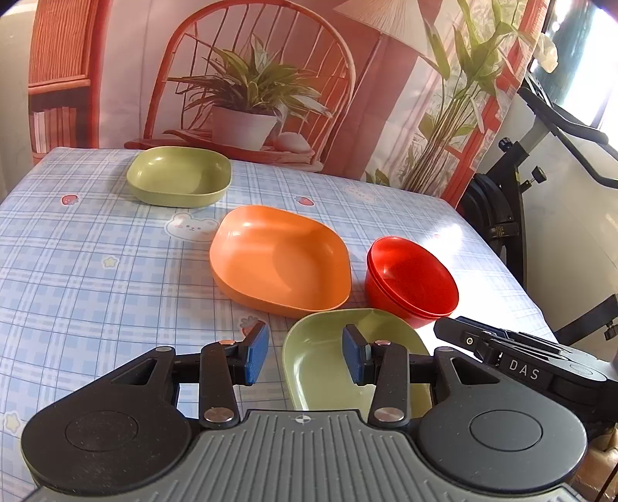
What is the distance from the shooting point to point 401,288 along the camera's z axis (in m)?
0.349

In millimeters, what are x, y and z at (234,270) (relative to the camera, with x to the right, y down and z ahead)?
(-71, 10, 294)

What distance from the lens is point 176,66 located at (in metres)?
0.425

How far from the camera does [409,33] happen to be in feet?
1.491

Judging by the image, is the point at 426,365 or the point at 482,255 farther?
the point at 482,255

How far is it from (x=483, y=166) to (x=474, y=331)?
3.248ft

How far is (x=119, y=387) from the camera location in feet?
0.202

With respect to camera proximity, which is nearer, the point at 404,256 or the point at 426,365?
the point at 426,365

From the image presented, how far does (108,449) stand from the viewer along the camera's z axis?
4.0 cm

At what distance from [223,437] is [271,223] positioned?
1.033 ft

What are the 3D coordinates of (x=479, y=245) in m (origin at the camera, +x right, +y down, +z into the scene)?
(0.395, -0.034, 0.562)

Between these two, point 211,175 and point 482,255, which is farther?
point 482,255

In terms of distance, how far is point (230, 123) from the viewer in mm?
543

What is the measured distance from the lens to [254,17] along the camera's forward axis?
38.9 cm

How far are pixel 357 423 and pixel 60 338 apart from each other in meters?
0.252

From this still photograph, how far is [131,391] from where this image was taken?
2.40 inches

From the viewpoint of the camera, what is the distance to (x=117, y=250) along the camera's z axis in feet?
0.869

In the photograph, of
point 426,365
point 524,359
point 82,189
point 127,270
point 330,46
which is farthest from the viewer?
point 330,46

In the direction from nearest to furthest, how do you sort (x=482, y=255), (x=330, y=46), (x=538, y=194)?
1. (x=330, y=46)
2. (x=482, y=255)
3. (x=538, y=194)

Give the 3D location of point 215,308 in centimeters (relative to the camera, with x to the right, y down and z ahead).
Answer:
(-8.2, 4.4, 25.9)

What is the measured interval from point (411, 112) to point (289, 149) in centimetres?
32.2

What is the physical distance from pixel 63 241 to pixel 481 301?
59.2cm
